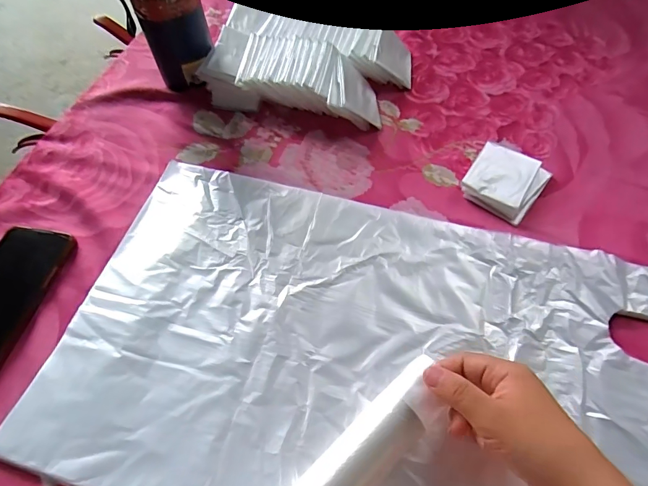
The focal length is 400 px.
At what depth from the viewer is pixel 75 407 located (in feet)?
1.032

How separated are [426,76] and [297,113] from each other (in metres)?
0.181

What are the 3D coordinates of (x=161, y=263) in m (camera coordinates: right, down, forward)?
(-0.156, 0.019, 0.382)

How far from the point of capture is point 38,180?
0.450 meters

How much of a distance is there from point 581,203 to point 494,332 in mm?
187

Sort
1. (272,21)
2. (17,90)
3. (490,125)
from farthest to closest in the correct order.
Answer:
(17,90) → (272,21) → (490,125)

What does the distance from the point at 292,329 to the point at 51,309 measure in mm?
228

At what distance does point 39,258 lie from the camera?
392 mm

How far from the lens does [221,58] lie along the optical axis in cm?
49.0

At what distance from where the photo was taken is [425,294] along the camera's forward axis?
36.5 centimetres

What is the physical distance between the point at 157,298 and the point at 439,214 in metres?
0.290

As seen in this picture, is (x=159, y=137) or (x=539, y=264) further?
(x=159, y=137)

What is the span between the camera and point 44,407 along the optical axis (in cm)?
31.6

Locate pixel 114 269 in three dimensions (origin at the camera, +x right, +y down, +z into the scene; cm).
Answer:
(-20.1, 2.6, 38.1)

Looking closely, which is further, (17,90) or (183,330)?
(17,90)

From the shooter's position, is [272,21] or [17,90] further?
[17,90]

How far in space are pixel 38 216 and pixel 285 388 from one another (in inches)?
12.76

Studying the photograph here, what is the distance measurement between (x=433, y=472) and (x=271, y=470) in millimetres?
119

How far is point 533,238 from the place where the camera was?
393 mm

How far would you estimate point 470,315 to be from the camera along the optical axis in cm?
35.4

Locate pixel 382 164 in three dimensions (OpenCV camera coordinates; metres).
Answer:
(0.066, -0.089, 0.450)

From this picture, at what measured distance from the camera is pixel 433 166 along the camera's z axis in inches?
17.65

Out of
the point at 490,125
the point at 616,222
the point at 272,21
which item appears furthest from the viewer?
the point at 272,21
